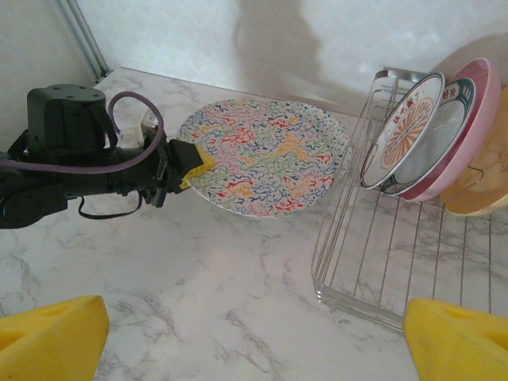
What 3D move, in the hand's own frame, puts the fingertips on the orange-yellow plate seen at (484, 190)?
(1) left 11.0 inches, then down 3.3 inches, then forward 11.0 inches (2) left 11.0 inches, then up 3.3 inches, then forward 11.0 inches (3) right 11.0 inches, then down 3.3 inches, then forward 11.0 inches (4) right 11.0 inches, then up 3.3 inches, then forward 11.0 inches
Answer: (3)
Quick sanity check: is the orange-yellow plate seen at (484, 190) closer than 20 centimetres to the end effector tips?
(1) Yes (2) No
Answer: (2)
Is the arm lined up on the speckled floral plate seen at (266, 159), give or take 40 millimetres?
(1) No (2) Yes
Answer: (1)
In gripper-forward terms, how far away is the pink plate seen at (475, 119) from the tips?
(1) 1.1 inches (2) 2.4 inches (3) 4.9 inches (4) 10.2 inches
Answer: (4)
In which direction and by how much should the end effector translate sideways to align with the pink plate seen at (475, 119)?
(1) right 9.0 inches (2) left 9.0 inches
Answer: (1)
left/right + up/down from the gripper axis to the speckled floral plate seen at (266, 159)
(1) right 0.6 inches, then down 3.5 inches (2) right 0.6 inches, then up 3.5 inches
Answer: (1)
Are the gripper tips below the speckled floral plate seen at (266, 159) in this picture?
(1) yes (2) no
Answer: (1)
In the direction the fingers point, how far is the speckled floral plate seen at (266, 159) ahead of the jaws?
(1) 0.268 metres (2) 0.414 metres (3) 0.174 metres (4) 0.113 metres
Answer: (2)
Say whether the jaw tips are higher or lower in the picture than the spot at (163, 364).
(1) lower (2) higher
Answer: (2)
